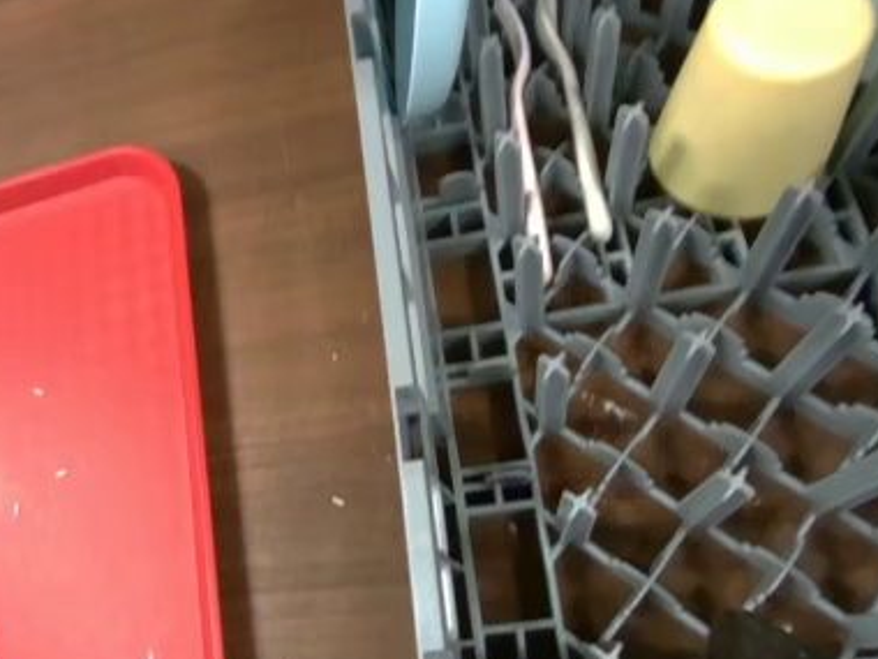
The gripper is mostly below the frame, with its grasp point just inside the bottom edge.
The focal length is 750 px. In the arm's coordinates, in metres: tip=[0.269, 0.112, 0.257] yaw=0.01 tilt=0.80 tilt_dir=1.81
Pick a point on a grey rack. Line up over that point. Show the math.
Grey rack: at (756, 424)
Spot straight below the gripper: (465, 642)
Gap right in the picture ≈ 0.126 m
Gap up in the picture ≈ 0.091 m
Picture right, in the arm's axes = (cos(yaw), sin(yaw)) = (cos(0.01), sin(0.01)) = (1.000, 0.010)
Picture up, in the arm's axes = (-sin(yaw), cos(yaw)) = (-0.010, 1.000)
Move = gap right × picture right + gap up × picture up = 0.126 × (1.000, 0.010) + 0.091 × (-0.010, 1.000) = (0.125, 0.092) m
Target = tip + move = (0.269, 0.112) + (0.125, 0.092) = (0.394, 0.204) m
Length of the move = √(0.125² + 0.092²) = 0.155 m
Lined up to begin with (within 0.02 m)? 0.155 ≥ 0.02, so no
